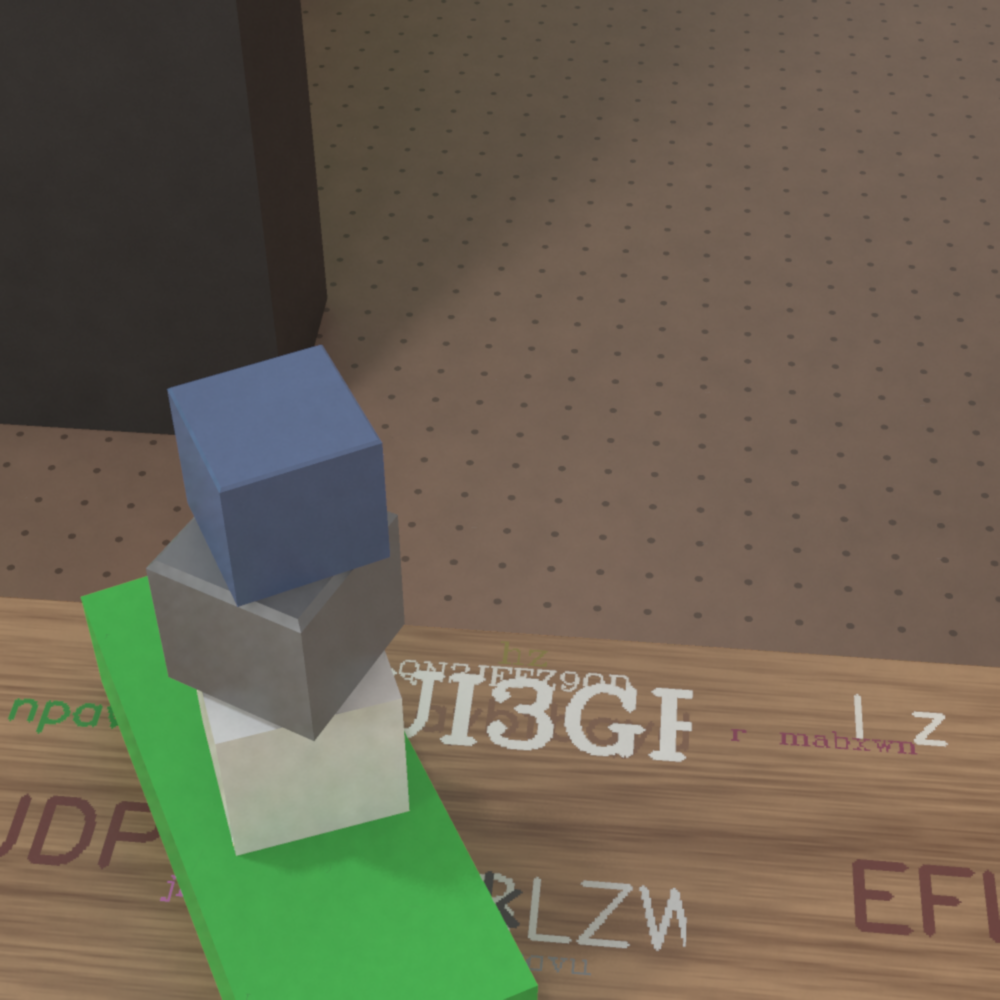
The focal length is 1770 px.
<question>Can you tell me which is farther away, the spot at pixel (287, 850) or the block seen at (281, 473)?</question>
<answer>spot at pixel (287, 850)</answer>
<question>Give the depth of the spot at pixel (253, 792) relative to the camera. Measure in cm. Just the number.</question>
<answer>32.0</answer>
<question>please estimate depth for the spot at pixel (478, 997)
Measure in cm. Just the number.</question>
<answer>31.0</answer>
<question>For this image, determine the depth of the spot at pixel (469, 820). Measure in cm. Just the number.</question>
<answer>37.1</answer>
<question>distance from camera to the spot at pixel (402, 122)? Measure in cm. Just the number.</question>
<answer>229.7</answer>
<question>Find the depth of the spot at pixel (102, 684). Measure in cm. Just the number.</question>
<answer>39.8</answer>
